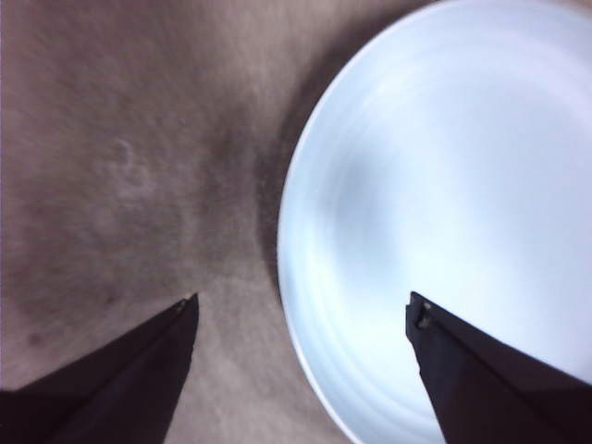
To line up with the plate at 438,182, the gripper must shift right.
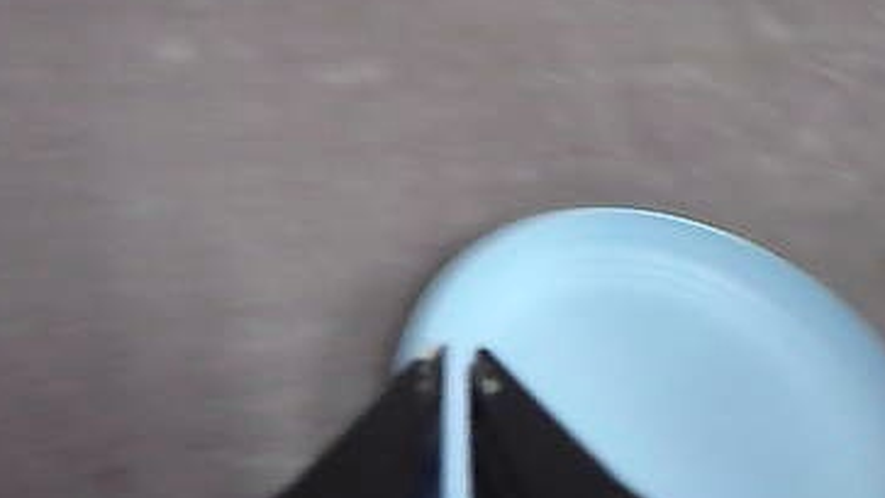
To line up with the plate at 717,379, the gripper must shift right.
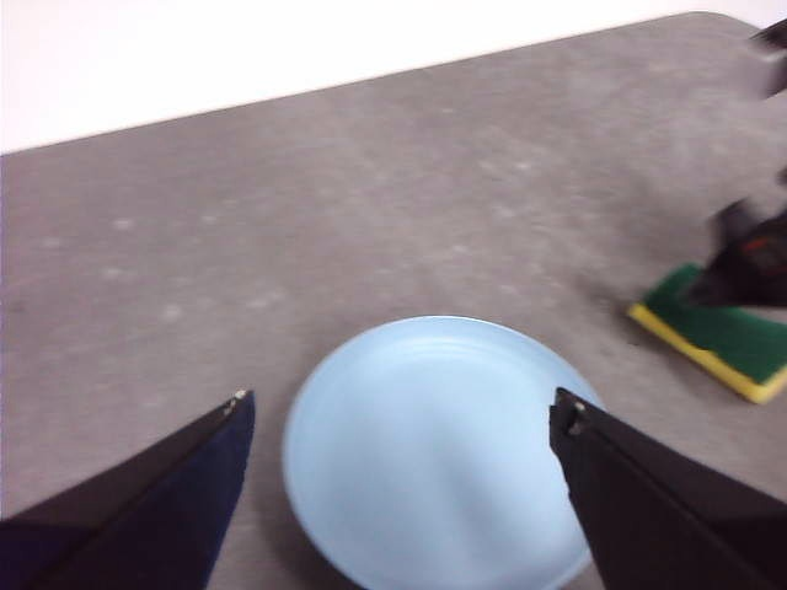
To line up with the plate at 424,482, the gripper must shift right.
